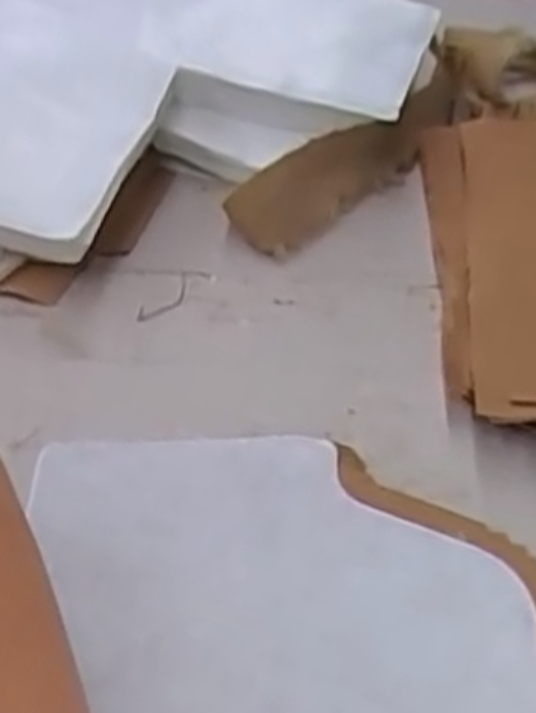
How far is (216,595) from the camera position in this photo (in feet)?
1.212

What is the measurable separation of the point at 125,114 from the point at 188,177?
2.46 inches

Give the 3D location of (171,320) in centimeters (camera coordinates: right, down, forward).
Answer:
(-4.3, -1.6, 48.3)

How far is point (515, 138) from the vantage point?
22.50 inches

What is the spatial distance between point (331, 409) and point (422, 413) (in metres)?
0.036

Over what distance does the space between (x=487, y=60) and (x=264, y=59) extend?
0.117m

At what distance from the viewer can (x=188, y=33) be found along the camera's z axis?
576 millimetres

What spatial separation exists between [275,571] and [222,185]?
250mm

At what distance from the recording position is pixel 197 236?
535 mm

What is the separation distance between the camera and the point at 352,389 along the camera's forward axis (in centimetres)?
44.2

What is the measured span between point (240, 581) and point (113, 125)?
24.4 cm

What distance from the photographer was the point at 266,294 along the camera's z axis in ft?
1.625

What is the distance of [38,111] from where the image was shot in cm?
52.3

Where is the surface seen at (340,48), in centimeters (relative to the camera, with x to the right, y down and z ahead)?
(3.6, -15.4, 55.7)

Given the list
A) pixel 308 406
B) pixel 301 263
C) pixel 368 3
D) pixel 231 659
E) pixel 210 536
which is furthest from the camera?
pixel 368 3

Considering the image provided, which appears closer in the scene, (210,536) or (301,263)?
(210,536)

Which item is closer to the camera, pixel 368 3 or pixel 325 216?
pixel 325 216

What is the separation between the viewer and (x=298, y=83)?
55.0 centimetres

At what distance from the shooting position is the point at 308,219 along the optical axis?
52.4 cm

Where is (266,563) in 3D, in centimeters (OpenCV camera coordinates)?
(-0.1, 7.4, 38.1)

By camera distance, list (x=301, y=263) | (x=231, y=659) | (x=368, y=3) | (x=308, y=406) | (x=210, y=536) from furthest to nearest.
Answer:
1. (x=368, y=3)
2. (x=301, y=263)
3. (x=308, y=406)
4. (x=210, y=536)
5. (x=231, y=659)

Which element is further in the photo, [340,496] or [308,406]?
[308,406]

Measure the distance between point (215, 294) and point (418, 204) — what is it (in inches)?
4.77
